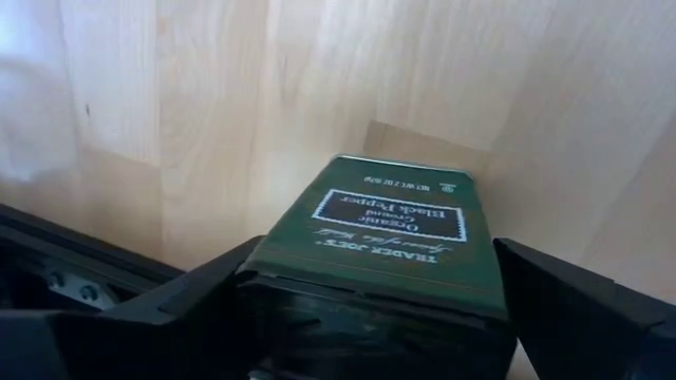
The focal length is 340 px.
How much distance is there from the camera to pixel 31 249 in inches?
7.00

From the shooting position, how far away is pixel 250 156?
0.498 feet

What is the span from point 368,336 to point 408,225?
0.032 metres

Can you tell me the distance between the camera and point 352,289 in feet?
0.224

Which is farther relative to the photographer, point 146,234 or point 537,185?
point 146,234

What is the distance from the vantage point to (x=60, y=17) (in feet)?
0.479

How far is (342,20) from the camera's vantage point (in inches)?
4.75

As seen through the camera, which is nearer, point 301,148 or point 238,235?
point 301,148

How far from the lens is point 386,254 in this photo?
0.078 metres

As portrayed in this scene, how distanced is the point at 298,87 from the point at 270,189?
0.048 m

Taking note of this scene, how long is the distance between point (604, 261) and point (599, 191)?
0.031 metres

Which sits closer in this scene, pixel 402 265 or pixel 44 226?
pixel 402 265

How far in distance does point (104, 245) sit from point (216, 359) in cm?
15.5

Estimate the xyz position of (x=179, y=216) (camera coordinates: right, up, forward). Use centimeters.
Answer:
(-8.3, -1.2, 17.5)

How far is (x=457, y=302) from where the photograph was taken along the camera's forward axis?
66 millimetres

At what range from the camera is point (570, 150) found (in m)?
0.120

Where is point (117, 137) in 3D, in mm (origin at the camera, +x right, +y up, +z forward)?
(-108, 27, 164)

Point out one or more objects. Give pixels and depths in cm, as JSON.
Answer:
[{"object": "dark green black-pepper tin", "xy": [385, 228], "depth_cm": 8.8}]
